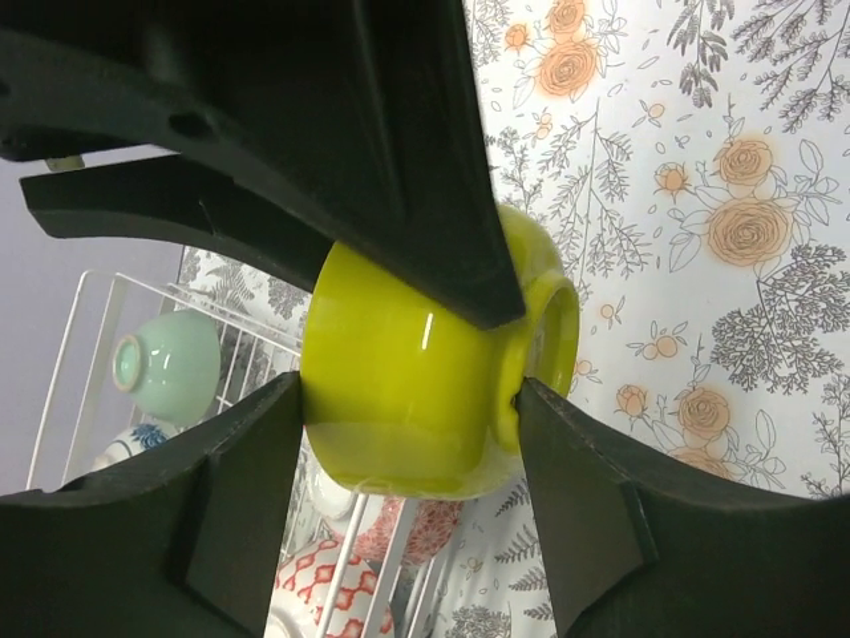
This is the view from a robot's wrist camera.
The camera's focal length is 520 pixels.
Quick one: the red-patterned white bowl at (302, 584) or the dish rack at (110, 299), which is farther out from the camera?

the dish rack

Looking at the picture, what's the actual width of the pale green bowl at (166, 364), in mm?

~100 millimetres

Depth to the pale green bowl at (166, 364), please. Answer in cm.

~47 centimetres

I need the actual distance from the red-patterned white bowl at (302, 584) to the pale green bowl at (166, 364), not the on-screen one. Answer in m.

~0.24 metres

